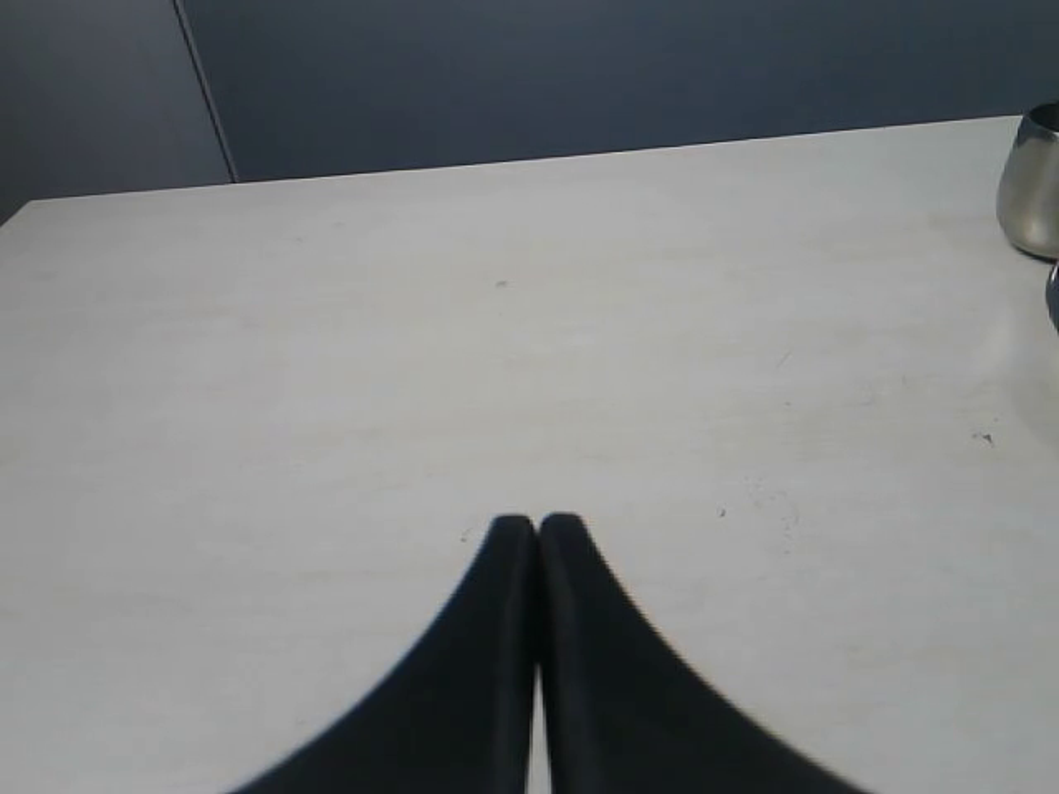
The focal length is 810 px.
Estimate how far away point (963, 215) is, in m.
0.560
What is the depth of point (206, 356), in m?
0.494
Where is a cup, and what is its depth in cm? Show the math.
Location: (1033, 182)
Opposite edges: (1027, 113), (1027, 253)
Size in pixels = 253 − 113 = 140 px
True size ≈ 8.5 cm
Distance = focal length × true size / size in pixels = 810 × 8.5 / 140 = 49.2 cm
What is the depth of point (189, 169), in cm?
95.5
